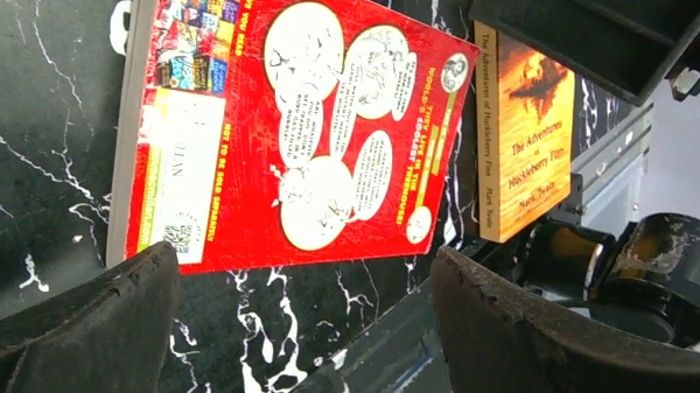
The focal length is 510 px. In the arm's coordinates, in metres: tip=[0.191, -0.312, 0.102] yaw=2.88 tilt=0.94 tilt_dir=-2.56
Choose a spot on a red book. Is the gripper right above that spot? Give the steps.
Red book: pixel (296, 88)
Going straight down, the gripper lands at: (188, 212)
Error right in the picture: about 0.052 m
Error up in the picture: about 0.048 m
Picture right, in the arm's axes = (cos(yaw), sin(yaw)) = (cos(2.88), sin(2.88)) = (-0.966, 0.259)
Picture up, in the arm's axes = (-sin(yaw), cos(yaw)) = (-0.259, -0.966)
Move = error right * picture right + error up * picture up = 0.052 * (-0.966, 0.259) + 0.048 * (-0.259, -0.966) = (-0.063, -0.033) m
Target = tip + move = (0.191, -0.312) + (-0.063, -0.033) = (0.128, -0.345) m
Distance to move = sqrt((-0.063)^2 + (-0.033)^2) = 0.071 m
Lined up (within 0.02 m)? 0.071 >= 0.02, so no
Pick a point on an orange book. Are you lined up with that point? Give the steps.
Orange book: pixel (524, 82)
Going straight down, the gripper lands at: (188, 212)
Error right in the picture: about 0.259 m
Error up in the picture: about 0.051 m
Picture right, in the arm's axes = (cos(yaw), sin(yaw)) = (cos(2.88), sin(2.88)) = (-0.966, 0.259)
Picture up, in the arm's axes = (-sin(yaw), cos(yaw)) = (-0.259, -0.966)
Move = error right * picture right + error up * picture up = 0.259 * (-0.966, 0.259) + 0.051 * (-0.259, -0.966) = (-0.263, 0.018) m
Target = tip + move = (0.191, -0.312) + (-0.263, 0.018) = (-0.072, -0.294) m
Distance to move = sqrt((-0.263)^2 + 0.018^2) = 0.264 m
Lined up (within 0.02 m)? 0.264 >= 0.02, so no
